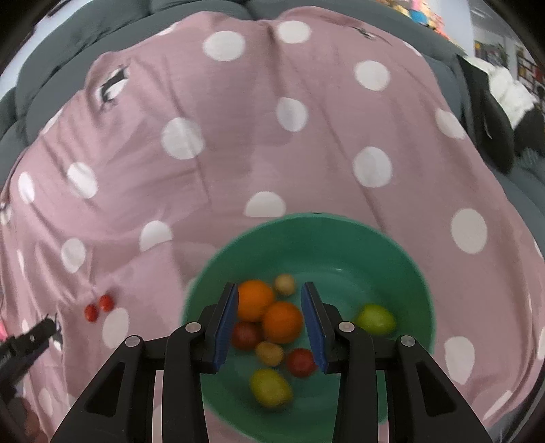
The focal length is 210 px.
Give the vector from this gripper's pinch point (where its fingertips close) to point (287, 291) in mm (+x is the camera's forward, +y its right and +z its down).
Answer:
(97, 17, 28)

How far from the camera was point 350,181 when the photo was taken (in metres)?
0.325

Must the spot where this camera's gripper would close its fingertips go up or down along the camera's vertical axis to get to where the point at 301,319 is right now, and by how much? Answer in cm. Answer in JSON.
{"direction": "down", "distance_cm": 4.5}

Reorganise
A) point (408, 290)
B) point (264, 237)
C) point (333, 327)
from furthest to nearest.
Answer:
point (264, 237) > point (408, 290) > point (333, 327)

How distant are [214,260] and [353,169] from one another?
0.265m

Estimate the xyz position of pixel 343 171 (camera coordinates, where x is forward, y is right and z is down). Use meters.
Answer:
(0.330, 0.121, -0.103)

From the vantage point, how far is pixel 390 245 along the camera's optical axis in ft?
0.559

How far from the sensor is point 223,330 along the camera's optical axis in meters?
0.079

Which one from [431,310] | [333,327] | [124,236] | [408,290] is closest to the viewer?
[333,327]

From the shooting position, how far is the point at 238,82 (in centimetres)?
27.0

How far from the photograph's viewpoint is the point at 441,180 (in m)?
0.244

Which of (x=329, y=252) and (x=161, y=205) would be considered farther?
(x=161, y=205)

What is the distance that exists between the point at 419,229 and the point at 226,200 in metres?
0.320

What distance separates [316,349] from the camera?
2.99 inches

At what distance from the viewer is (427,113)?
0.247 metres

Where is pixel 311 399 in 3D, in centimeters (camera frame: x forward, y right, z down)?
(15.1, 3.8, 15.9)

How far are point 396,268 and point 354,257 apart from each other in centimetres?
5.3

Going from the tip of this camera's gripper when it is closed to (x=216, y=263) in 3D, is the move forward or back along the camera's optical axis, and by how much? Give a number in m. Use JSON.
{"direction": "forward", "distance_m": 0.066}

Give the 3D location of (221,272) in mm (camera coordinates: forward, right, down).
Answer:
(201, -49, 39)

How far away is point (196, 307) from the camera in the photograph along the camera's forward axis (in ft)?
0.561

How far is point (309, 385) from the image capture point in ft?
0.534

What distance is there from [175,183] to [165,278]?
0.156 metres

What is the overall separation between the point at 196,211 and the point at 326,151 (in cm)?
25.2

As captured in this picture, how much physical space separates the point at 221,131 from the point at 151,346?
319 mm

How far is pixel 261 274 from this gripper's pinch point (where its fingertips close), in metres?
0.107

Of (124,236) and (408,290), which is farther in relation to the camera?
(124,236)

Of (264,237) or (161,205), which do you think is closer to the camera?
(264,237)
